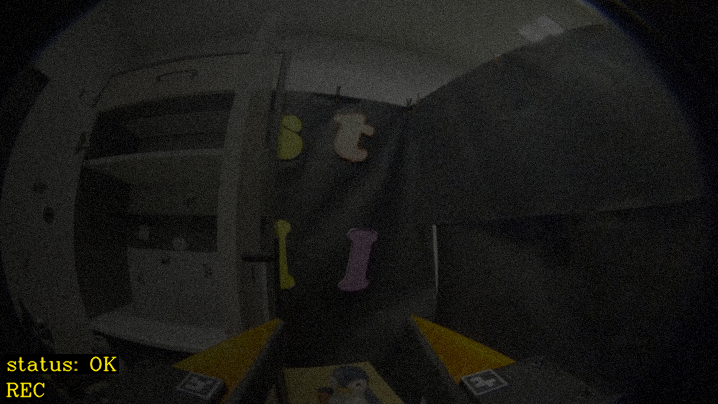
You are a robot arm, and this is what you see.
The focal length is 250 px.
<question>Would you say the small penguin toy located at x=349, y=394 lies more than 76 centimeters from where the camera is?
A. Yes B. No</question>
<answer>B</answer>
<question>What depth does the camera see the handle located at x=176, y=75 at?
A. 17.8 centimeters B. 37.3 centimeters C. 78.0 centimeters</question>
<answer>B</answer>
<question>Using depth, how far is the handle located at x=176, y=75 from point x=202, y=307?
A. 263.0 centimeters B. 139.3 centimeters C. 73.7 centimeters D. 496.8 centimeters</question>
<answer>C</answer>
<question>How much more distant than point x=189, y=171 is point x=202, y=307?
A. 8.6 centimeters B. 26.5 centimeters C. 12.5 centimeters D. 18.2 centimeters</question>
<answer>A</answer>
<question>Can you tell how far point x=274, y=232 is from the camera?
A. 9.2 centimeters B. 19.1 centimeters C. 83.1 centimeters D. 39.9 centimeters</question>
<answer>D</answer>
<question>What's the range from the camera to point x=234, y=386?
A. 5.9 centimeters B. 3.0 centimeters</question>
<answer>A</answer>
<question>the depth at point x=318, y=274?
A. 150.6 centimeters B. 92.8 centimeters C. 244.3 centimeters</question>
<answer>B</answer>
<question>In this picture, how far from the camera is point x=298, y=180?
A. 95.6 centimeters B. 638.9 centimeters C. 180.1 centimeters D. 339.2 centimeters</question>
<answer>A</answer>
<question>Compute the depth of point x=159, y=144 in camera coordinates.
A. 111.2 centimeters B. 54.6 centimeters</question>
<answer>B</answer>
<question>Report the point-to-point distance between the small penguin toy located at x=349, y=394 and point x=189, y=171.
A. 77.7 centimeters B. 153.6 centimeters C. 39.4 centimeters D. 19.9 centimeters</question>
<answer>A</answer>
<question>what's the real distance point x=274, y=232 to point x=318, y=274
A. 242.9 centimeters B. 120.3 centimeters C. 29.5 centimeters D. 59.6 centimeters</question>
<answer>D</answer>
